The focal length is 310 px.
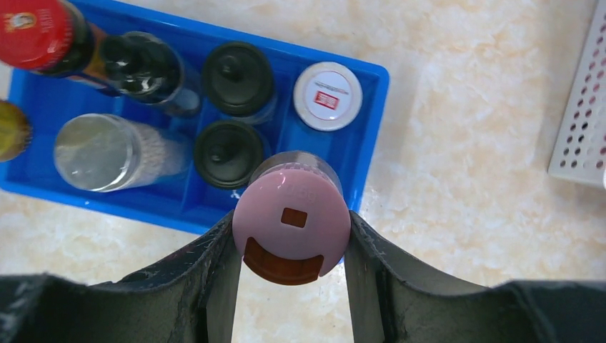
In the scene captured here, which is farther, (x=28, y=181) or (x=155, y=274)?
(x=28, y=181)

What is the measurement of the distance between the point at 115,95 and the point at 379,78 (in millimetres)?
294

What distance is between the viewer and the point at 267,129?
0.37 metres

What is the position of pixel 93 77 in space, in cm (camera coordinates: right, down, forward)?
(-19.7, -9.0, 28.8)

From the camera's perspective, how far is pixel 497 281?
0.40m

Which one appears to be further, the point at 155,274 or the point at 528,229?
the point at 528,229

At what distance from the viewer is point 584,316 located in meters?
0.03

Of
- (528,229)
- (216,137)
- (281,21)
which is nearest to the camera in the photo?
(216,137)

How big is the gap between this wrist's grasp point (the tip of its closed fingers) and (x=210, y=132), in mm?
149

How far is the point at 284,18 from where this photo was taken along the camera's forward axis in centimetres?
37.2

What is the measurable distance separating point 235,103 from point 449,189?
28.6 cm

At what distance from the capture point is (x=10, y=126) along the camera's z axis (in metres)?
0.20

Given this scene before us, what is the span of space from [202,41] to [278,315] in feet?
1.09

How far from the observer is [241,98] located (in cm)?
26.3

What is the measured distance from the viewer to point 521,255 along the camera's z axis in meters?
0.40

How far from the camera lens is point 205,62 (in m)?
0.26

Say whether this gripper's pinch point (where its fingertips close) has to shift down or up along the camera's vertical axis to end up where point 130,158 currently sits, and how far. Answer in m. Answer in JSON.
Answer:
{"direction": "up", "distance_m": 0.031}

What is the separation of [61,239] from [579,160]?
2.049 feet

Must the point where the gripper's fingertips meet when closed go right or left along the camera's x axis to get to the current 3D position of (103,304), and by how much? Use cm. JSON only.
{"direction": "left", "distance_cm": 2.4}

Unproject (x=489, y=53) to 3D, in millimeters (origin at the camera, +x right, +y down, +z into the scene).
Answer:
(231, -149, 381)

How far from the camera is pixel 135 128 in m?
0.24

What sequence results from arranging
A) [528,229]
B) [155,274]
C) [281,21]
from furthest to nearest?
[528,229], [281,21], [155,274]

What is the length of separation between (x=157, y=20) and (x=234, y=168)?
160 millimetres

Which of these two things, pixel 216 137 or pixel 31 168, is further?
pixel 31 168

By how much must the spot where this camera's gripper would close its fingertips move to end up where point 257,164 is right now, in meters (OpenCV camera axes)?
(-0.036, -0.028, 0.119)

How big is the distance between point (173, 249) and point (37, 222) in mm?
171

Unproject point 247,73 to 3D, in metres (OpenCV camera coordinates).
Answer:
(-0.047, -0.084, 0.260)
